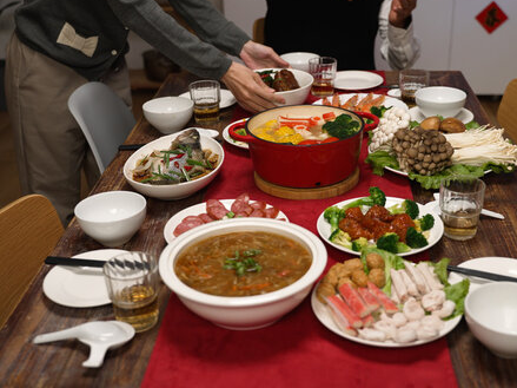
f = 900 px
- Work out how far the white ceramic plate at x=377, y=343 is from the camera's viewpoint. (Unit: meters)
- Close to 1.434 meters.
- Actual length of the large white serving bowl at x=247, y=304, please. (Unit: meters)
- It's 0.257 meters long.
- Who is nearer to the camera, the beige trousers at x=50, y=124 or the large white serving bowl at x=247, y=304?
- The large white serving bowl, I think.
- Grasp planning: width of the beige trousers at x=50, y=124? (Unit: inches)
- Around 13.6 inches across.
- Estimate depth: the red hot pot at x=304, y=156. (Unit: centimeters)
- I'd say 186.2 centimeters.
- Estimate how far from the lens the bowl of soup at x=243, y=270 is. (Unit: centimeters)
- 151.7 centimeters from the camera.
